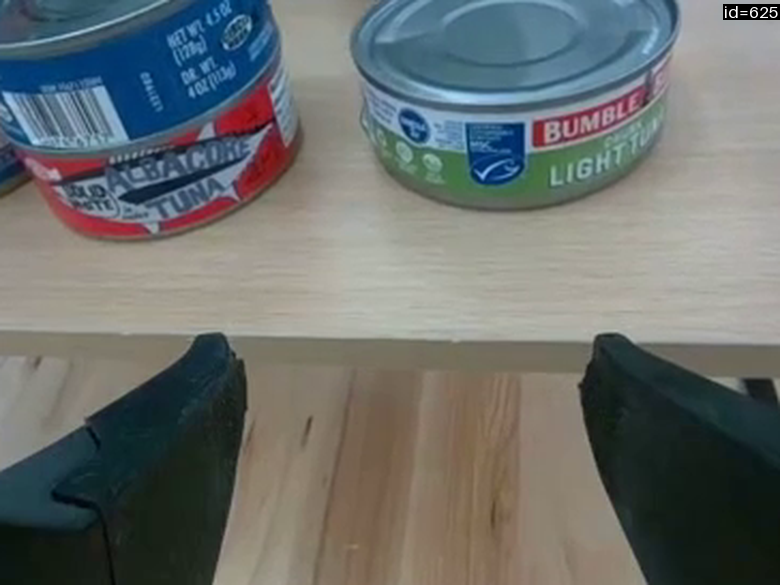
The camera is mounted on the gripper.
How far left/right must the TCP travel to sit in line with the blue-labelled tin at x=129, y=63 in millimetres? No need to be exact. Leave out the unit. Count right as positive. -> -60
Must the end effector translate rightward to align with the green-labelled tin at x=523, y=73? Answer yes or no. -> yes
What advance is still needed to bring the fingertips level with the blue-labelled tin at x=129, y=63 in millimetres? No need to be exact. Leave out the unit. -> 68
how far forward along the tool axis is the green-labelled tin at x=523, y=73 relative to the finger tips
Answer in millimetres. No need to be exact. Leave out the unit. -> 72
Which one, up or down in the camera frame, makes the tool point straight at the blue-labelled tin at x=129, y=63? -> up
